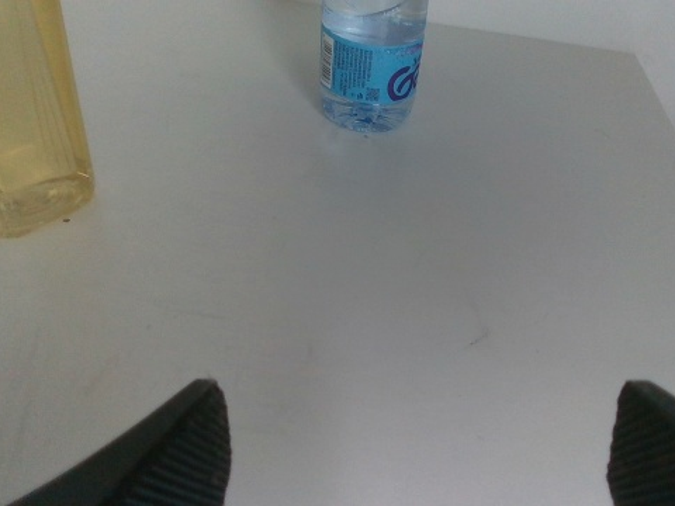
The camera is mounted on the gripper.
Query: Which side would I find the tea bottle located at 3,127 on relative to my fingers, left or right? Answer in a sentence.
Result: To bring the tool in line with the tea bottle located at 3,127, nudge it left.
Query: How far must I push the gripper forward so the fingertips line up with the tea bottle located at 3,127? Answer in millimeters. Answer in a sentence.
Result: Depth-wise, along the approach, the tea bottle located at 3,127 lies in front of the fingers by 184 mm.
